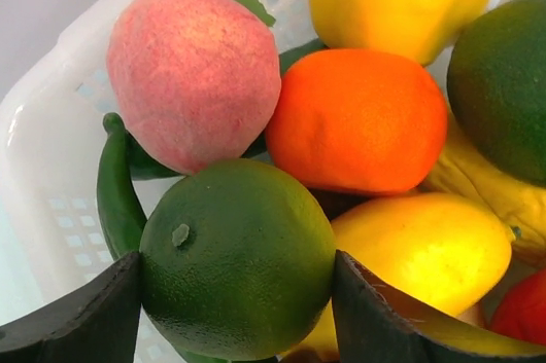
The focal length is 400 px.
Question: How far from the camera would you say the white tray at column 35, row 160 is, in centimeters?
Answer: 17.8 centimeters

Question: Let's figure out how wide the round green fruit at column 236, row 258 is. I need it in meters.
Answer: 0.065 meters

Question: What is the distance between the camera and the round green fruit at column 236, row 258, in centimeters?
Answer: 11.9 centimeters

